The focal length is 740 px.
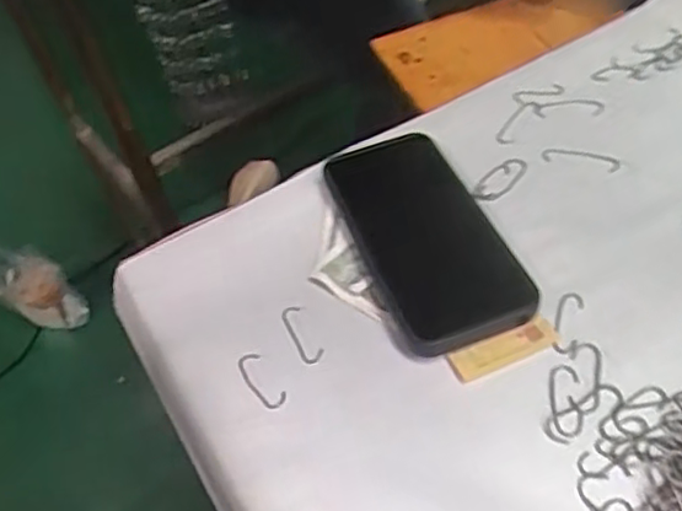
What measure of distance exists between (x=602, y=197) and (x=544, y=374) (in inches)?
5.78

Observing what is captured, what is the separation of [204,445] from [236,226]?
0.165m

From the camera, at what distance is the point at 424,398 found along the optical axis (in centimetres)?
39.7

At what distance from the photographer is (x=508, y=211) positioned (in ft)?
1.581

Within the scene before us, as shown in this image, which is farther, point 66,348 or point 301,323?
point 66,348

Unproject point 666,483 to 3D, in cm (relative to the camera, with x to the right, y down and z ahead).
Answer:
(15.3, 10.7, 34.4)

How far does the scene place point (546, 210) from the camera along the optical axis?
0.482 meters

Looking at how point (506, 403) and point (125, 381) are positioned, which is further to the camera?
point (125, 381)

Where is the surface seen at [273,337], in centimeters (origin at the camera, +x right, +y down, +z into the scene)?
(-3.9, 4.8, 43.5)

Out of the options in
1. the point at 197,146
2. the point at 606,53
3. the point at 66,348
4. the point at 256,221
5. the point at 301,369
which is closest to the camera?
the point at 301,369

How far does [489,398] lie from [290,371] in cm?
11.0

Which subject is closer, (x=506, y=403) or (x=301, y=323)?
(x=506, y=403)

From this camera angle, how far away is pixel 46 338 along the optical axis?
1601mm

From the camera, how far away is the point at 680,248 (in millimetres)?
446

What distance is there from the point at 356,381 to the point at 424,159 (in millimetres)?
146

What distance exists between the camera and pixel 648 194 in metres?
0.478

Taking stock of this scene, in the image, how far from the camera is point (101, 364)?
149.3 centimetres

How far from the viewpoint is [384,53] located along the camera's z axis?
953mm

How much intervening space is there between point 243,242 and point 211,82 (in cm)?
154.4

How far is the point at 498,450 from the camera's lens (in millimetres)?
369

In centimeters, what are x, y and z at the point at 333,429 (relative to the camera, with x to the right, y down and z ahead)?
(-0.4, 9.1, 39.1)

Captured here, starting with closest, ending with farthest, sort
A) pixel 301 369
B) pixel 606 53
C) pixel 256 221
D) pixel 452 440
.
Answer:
1. pixel 452 440
2. pixel 301 369
3. pixel 256 221
4. pixel 606 53

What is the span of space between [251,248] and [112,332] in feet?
3.586
